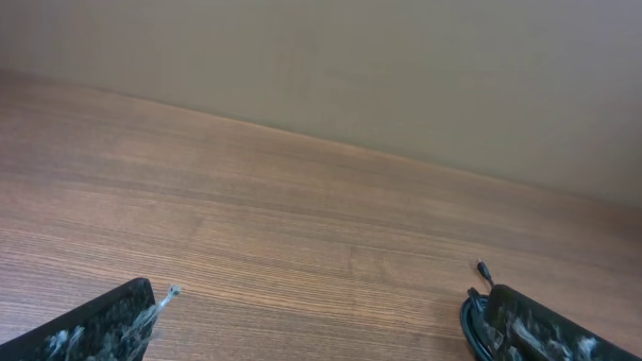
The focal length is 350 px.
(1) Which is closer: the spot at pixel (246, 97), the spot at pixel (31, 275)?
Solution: spot at pixel (31, 275)
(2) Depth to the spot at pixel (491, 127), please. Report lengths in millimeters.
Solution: 621
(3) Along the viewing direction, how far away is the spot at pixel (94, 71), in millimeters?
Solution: 569
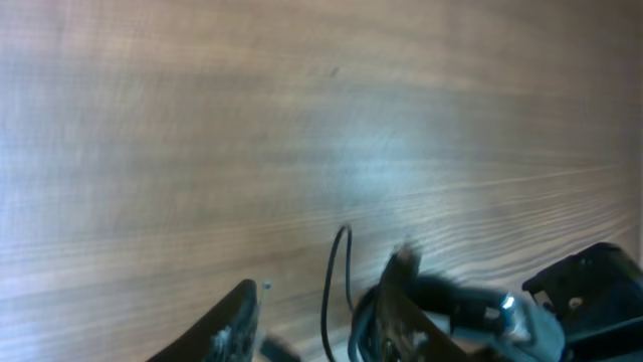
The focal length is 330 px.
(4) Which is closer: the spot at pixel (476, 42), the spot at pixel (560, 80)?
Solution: spot at pixel (476, 42)
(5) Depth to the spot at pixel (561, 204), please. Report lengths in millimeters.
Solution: 523
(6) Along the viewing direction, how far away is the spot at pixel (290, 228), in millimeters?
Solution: 295
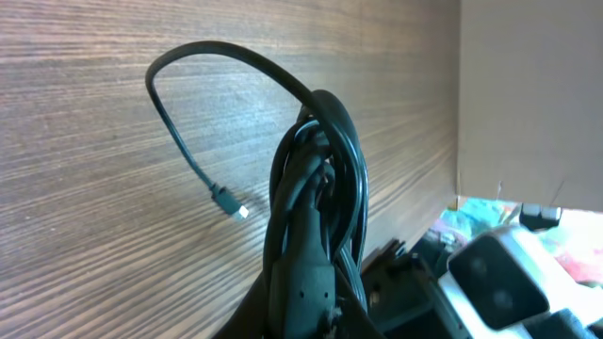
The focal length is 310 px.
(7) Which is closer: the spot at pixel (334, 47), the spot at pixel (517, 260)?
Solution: spot at pixel (517, 260)
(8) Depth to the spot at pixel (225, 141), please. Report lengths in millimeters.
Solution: 284
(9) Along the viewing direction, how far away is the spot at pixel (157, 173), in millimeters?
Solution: 241
